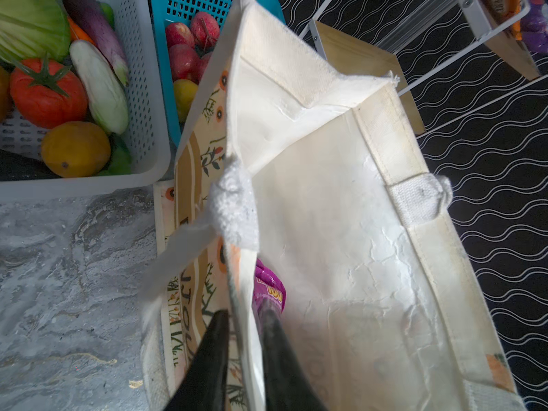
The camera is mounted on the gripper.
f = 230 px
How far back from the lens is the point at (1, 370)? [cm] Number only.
20.8
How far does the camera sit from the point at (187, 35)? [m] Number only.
0.370
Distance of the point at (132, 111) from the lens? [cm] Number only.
29.3
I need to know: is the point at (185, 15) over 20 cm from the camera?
Yes.
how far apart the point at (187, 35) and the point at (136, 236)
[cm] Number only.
32.7
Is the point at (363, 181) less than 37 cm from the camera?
Yes.
